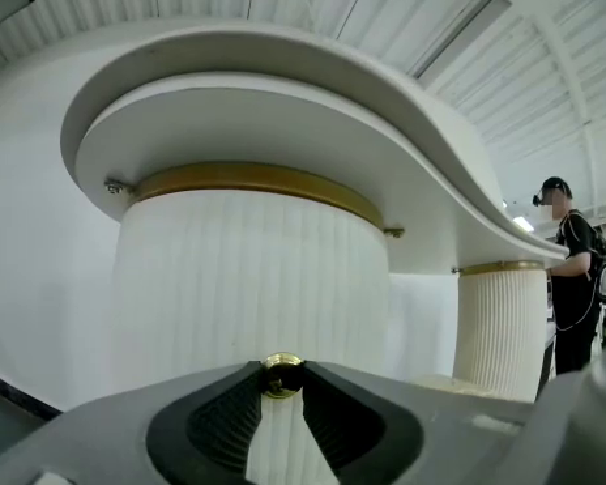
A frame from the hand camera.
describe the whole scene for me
A wide-angle view looks at a white piece of furniture with a wavy-edged top and ribbed, rounded columns trimmed with gold bands. Two black gripper fingers at the bottom point at a round brass knob. Someone in dark clothes and a cap stands at the right, under a white corrugated ceiling.
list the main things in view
white curvy furniture, ribbed columns, gold bands, brass knob, gripper fingers, person
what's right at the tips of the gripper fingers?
a round brass knob
What's the camera's distance to the spot at pixel (220, 242)? I need it in metres. Just the number.
0.122
